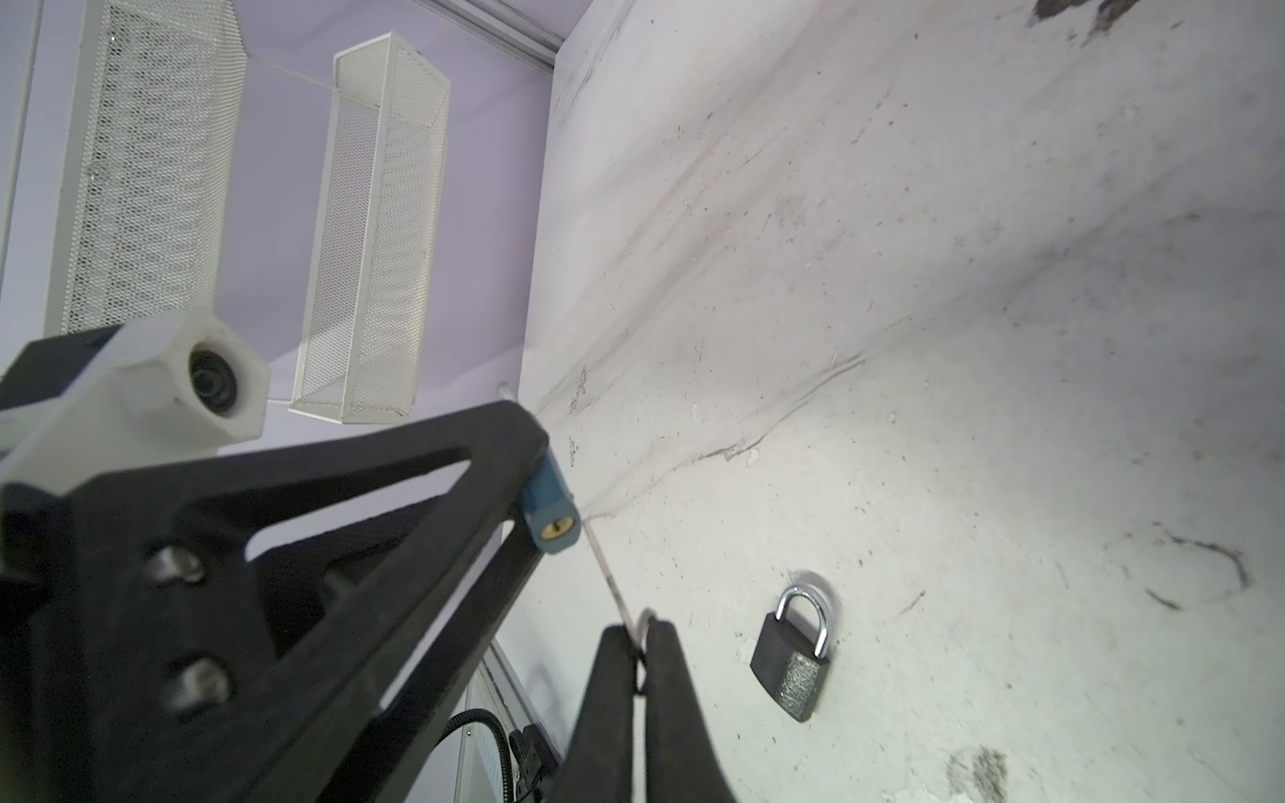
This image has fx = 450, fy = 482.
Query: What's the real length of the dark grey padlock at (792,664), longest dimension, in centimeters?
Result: 5.2 centimeters
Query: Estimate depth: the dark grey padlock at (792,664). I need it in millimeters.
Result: 200 millimeters
